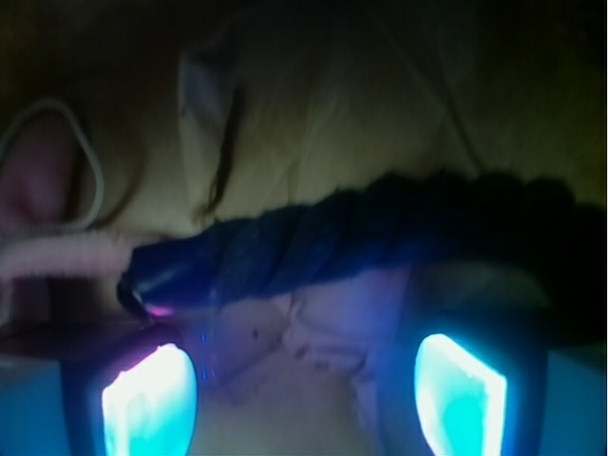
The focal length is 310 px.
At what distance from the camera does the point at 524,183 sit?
60mm

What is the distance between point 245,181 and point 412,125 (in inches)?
1.42

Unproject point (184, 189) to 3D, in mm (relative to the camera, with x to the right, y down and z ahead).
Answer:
(-23, -9, 69)

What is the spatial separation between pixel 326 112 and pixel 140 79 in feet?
0.14

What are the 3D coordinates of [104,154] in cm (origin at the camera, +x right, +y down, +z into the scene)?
(-4.2, -1.8, 6.9)

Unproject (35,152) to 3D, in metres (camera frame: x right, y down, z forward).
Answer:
(-0.058, -0.018, 0.067)

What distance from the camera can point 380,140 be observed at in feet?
0.21

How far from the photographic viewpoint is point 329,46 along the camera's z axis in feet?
0.20

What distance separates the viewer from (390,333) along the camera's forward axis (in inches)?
2.74

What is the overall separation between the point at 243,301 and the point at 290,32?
0.06 metres

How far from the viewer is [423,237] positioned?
6.1 centimetres

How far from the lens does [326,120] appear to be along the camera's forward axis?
6.4cm

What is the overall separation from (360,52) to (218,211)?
0.04 meters

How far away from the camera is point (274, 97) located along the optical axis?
0.209 ft

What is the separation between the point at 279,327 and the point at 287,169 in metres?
0.04

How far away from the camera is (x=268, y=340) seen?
73 mm

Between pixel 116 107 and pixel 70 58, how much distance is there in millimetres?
16

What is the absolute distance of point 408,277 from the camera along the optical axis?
68mm
